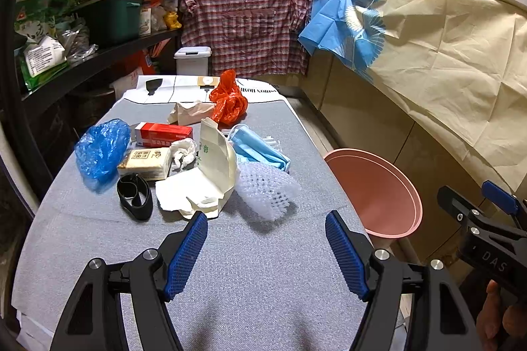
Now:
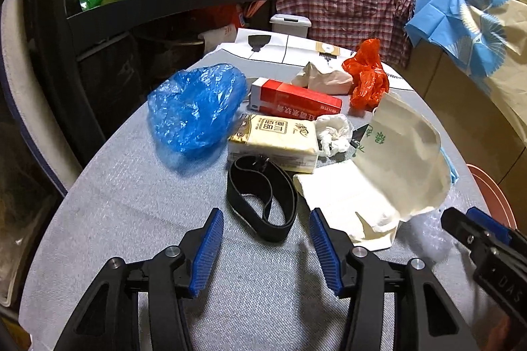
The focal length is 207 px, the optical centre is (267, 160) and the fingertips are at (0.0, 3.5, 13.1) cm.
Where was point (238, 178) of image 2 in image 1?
[122, 187]
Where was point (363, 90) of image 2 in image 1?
[214, 114]
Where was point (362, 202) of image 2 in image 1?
[194, 191]
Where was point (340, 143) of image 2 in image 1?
[187, 157]
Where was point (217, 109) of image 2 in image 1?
[110, 150]
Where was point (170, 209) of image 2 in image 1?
[93, 212]
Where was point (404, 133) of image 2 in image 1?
[217, 143]
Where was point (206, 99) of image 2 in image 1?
[105, 145]
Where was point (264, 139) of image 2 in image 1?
[134, 164]
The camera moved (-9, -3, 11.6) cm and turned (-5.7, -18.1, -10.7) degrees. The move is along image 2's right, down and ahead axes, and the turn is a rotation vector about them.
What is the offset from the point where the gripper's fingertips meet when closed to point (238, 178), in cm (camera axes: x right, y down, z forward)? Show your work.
In image 1: (122, 187)
Lens distortion: too large to triangulate
Depth by eye ≈ 15.1 cm
Right of the camera = (x - centre x) * depth / focal length = (238 - 267) * 15.1 / 207 = -2.1 cm
Down from the camera = (y - centre y) * depth / focal length = (178 - 160) * 15.1 / 207 = 1.3 cm
Offset = (right, down, depth) - fingertips = (-2.1, 1.3, 15.1) - (0.0, 3.5, 13.1) = (-2.1, -2.2, 2.0) cm
Between the fingers? no
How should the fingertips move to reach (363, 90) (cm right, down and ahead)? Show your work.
In image 1: (214, 114)
Lens distortion: too large to triangulate
Depth by eye ≈ 24.2 cm
Right of the camera ≈ 12.7 cm
Down from the camera ≈ -9.2 cm
Offset = (right, down, depth) - fingertips = (12.7, -9.2, 24.2) - (0.0, 3.5, 13.1) = (12.7, -12.7, 11.1) cm
Between the fingers? no
